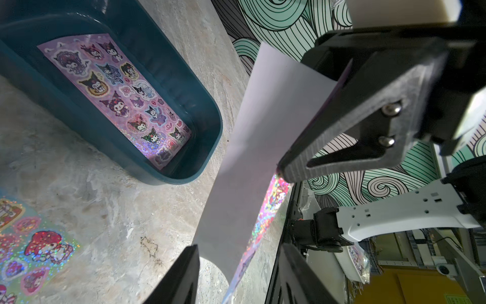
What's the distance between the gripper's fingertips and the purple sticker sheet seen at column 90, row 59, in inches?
11.1 in
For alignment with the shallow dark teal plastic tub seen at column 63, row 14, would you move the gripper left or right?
Left
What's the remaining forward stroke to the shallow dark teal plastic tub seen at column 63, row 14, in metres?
0.193 m
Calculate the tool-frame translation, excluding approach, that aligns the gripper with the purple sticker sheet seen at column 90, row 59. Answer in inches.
Left by 7.6 in, then up by 3.6 in
